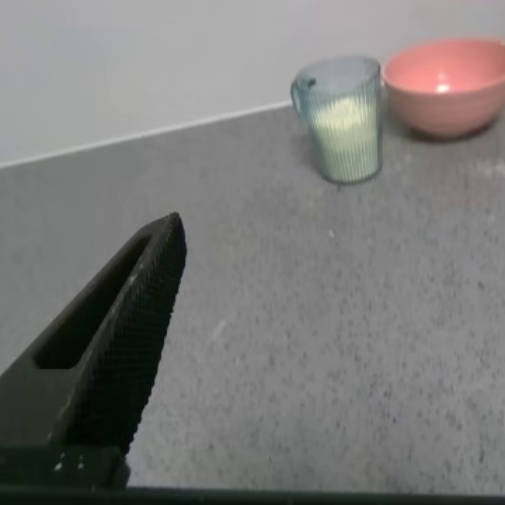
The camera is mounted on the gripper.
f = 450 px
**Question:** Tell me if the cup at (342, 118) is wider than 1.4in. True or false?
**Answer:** true

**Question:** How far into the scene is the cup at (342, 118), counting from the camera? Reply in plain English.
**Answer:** The cup at (342, 118) lies at roughly 432mm from the camera.

